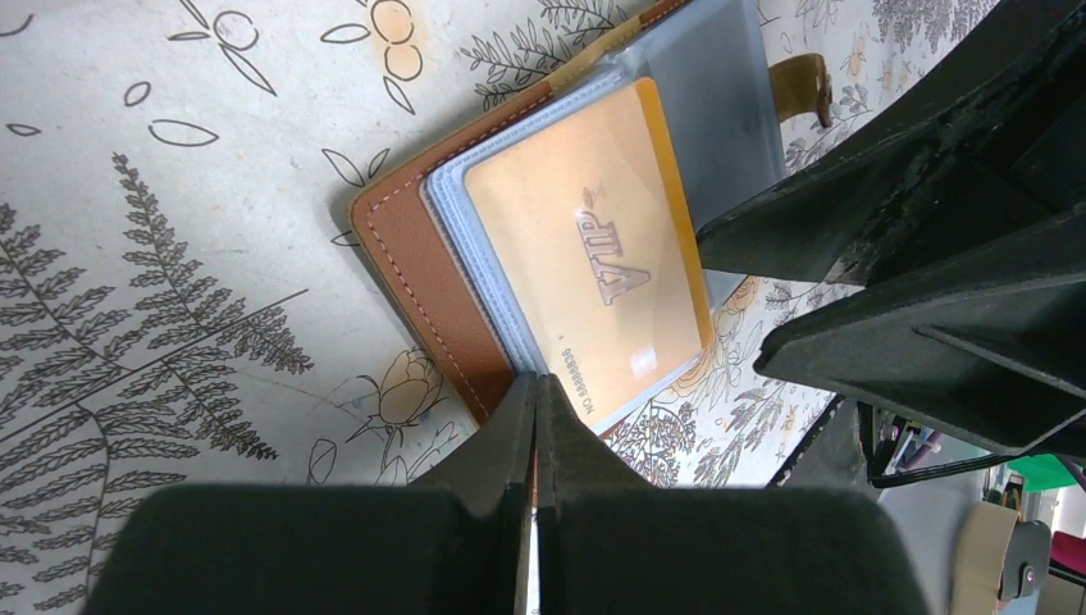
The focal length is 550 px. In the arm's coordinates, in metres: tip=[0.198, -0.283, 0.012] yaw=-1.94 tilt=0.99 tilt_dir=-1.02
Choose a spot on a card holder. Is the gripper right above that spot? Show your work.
Card holder: at (393, 218)
Where the gripper would land: (524, 378)
Offset right in the picture ≈ -0.041 m
Offset up in the picture ≈ 0.043 m
Picture right, in the arm's axes = (cos(yaw), sin(yaw)) = (cos(-1.94), sin(-1.94)) = (-0.361, -0.933)
Picture up, in the arm's axes = (-sin(yaw), cos(yaw)) = (0.933, -0.361)
Move = offset right × picture right + offset up × picture up = -0.041 × (-0.361, -0.933) + 0.043 × (0.933, -0.361) = (0.055, 0.023) m
Goal = tip + move = (0.198, -0.283) + (0.055, 0.023) = (0.253, -0.260) m
Length of the move = √(0.055² + 0.023²) = 0.060 m
Lined up (within 0.02 m)? 0.060 ≥ 0.02, so no
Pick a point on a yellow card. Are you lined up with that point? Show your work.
Yellow card: at (578, 197)
Where the gripper would land: (524, 378)
Offset right in the picture ≈ 0.001 m
Offset up in the picture ≈ 0.049 m
Picture right, in the arm's axes = (cos(yaw), sin(yaw)) = (cos(-1.94), sin(-1.94)) = (-0.361, -0.933)
Picture up, in the arm's axes = (-sin(yaw), cos(yaw)) = (0.933, -0.361)
Move = offset right × picture right + offset up × picture up = 0.001 × (-0.361, -0.933) + 0.049 × (0.933, -0.361) = (0.045, -0.019) m
Goal = tip + move = (0.198, -0.283) + (0.045, -0.019) = (0.243, -0.302) m
Length of the move = √(0.045² + (-0.019)²) = 0.049 m
Lined up (within 0.02 m)? 0.049 ≥ 0.02, so no
